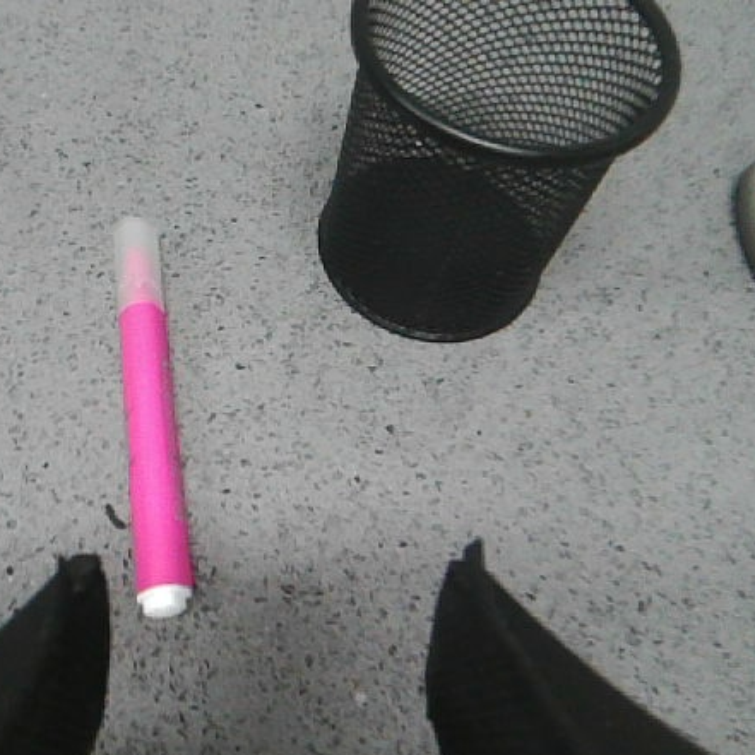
(1) Is the pen at column 151, row 440 more than 1.2in in width? True or false?
Solution: False.
(2) How far from the camera would you say the pen at column 151, row 440 is? No need to be exact.
Solution: The pen at column 151, row 440 sits about 10in away.
(3) the depth at the bin at column 493, row 153? No need to be exact.
Solution: Approximately 8in.
